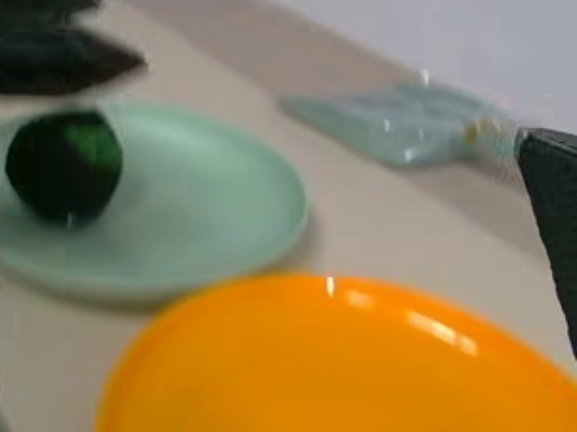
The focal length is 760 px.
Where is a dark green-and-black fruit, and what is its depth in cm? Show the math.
Pixel: (67, 163)
Endpoints: (41, 115), (93, 219)
Size in the image = sqrt((93 - 41)**2 + (219 - 115)**2) = 116 px
True size ~ 6.2 cm
Distance = focal length * true size / size in the image = 760 * 6.2 / 116 = 40.6 cm
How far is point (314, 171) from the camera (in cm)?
50.0
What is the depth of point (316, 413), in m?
0.293
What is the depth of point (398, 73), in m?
0.696
